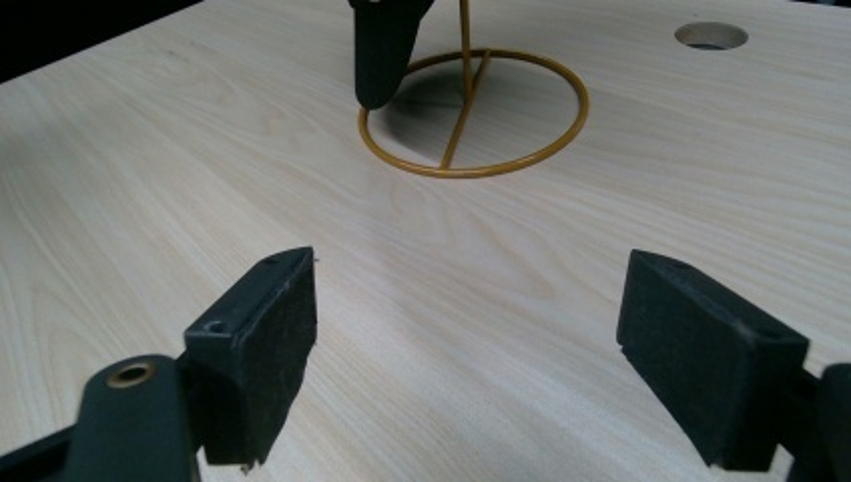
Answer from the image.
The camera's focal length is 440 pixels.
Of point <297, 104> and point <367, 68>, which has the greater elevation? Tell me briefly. It's point <367, 68>.
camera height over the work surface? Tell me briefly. The camera is at 168 mm.
